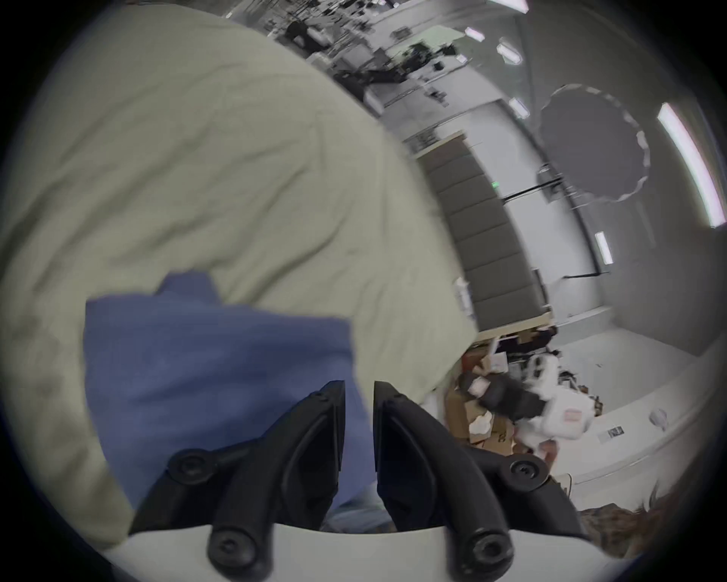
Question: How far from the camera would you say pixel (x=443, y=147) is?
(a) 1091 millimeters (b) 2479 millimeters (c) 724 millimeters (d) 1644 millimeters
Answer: a

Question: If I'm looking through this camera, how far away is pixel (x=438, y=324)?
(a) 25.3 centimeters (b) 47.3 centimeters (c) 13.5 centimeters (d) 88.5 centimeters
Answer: b

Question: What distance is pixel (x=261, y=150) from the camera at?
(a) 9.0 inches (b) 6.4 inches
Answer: a

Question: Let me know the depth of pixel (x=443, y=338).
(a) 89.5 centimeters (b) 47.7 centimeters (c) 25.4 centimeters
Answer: b

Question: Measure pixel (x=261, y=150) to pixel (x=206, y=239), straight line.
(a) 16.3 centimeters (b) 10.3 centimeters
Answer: a

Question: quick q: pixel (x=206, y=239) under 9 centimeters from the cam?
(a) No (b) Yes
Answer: a

